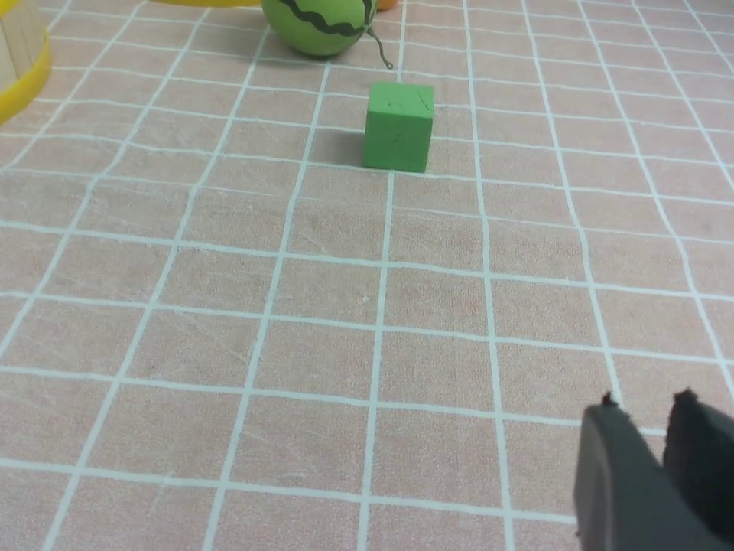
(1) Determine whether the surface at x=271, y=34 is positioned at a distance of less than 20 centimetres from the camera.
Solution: no
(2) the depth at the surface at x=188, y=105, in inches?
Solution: around 16.6 inches
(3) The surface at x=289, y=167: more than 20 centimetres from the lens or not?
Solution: yes
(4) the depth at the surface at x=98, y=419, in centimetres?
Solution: around 25.2 centimetres
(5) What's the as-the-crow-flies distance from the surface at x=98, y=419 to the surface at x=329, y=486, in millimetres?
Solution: around 88 millimetres
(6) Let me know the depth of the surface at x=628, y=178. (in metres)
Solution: around 0.397 metres
